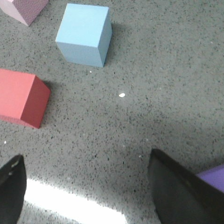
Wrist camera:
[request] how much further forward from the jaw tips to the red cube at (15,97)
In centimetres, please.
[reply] 17.9 cm
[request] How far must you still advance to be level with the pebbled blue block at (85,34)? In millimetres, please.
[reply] 213 mm
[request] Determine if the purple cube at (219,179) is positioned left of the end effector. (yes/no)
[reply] no
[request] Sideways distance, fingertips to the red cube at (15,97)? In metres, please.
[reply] 0.092 m left
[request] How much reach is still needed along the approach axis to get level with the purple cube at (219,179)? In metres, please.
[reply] 0.086 m
